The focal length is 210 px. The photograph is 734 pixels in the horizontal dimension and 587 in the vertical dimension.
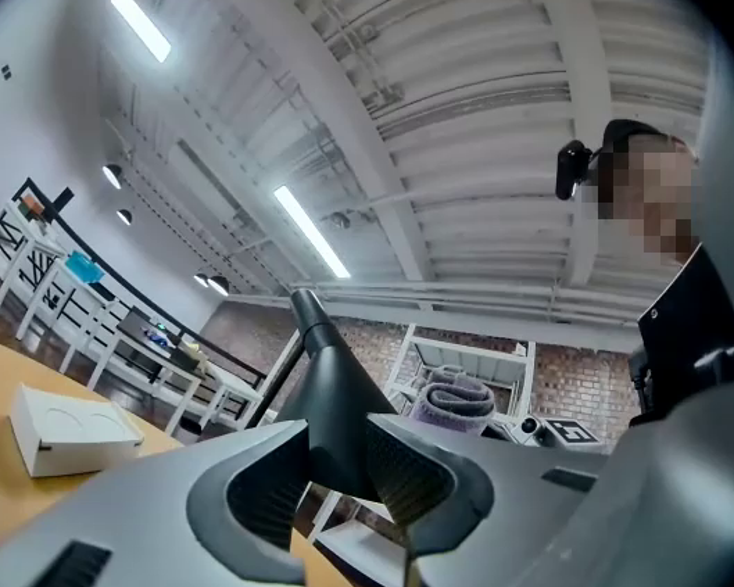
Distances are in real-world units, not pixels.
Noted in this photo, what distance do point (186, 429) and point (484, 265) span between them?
3269mm

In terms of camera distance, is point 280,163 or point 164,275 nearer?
point 280,163

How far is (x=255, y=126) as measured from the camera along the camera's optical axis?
1764 millimetres

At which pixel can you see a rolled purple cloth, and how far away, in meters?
[454, 405], 0.121 meters

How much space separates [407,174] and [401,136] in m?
0.34

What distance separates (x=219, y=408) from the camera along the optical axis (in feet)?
7.18

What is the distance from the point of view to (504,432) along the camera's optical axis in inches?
7.09

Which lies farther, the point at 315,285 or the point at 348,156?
the point at 315,285

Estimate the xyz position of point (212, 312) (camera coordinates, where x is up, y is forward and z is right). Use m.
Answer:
(-0.510, 5.110, -4.453)

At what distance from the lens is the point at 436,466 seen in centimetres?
5.9

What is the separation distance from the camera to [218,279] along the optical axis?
3423mm

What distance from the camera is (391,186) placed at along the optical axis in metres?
1.70

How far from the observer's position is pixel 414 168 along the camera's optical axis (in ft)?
5.61

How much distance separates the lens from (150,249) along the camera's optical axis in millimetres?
3680

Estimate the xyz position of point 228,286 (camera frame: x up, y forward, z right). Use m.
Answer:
(0.172, 3.542, -2.672)

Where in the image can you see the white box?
[68,430]

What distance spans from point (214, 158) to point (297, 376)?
318.9 centimetres

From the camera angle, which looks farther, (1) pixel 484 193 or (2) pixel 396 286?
(2) pixel 396 286

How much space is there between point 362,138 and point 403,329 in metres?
2.07
